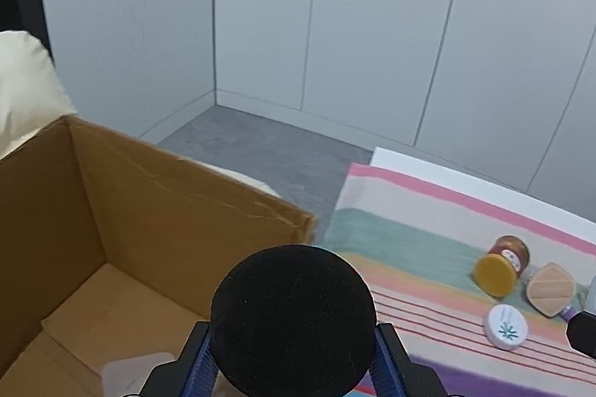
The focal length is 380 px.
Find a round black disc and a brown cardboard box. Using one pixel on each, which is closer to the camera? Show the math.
Round black disc: pixel (292, 314), depth ≈ 10.9 cm
Brown cardboard box: pixel (86, 252), depth ≈ 41.7 cm
Comparison: 10.9 < 41.7
Closer: round black disc
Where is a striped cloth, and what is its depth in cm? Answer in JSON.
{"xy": [415, 238], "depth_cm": 48.5}
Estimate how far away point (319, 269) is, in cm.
11.4
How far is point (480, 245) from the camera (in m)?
0.485
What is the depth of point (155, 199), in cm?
32.9
